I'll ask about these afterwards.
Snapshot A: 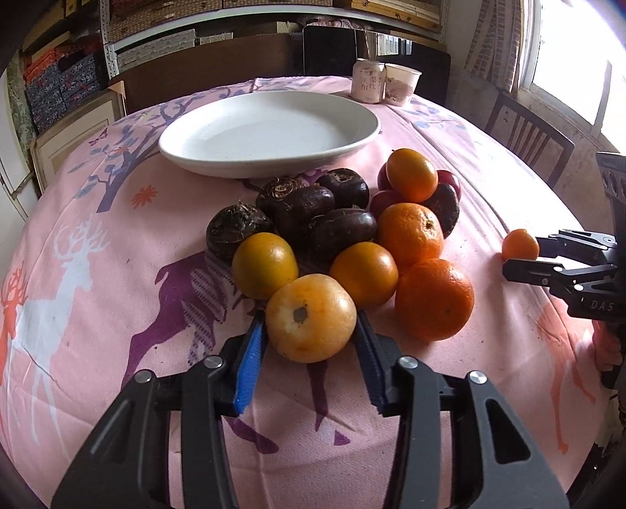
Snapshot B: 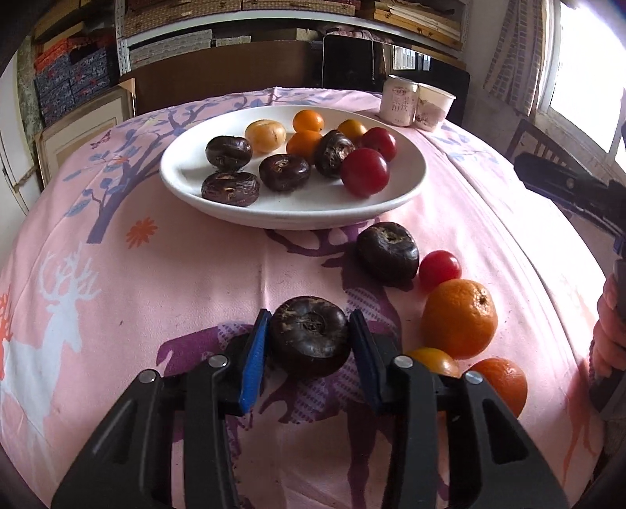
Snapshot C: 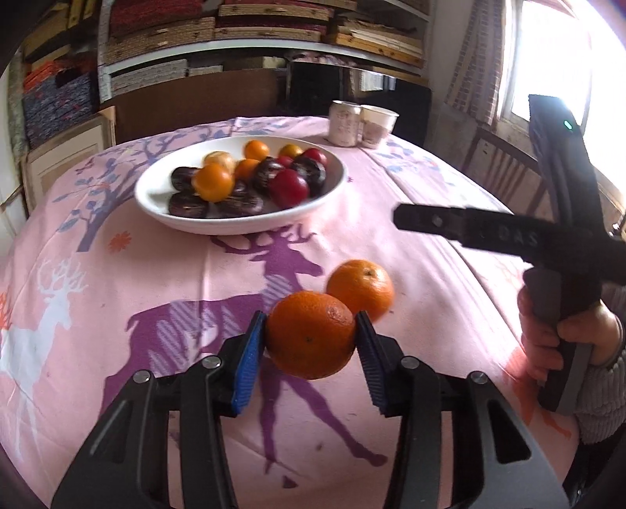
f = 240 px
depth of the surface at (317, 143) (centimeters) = 44.3
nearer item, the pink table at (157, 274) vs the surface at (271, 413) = surface at (271, 413)
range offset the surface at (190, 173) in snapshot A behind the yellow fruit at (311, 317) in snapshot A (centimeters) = 11.9
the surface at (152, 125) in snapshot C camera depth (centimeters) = 82.3
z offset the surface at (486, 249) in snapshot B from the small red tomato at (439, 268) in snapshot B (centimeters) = 4.5
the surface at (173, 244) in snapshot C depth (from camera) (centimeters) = 20.4
